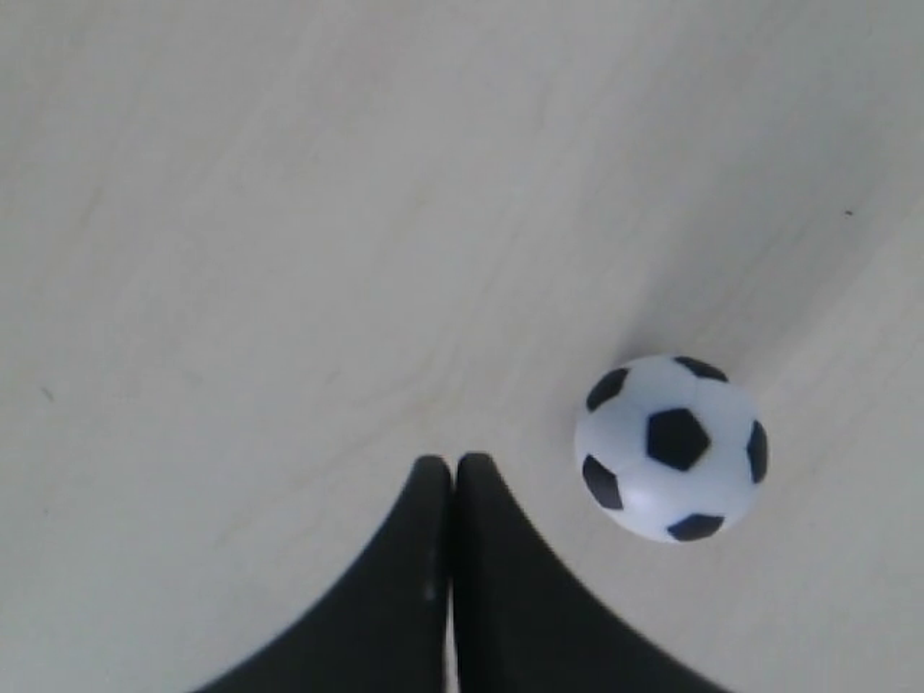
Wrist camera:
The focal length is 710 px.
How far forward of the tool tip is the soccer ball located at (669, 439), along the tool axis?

The soccer ball located at (669, 439): 0.7 centimeters.

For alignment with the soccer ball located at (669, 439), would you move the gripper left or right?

Should be right.

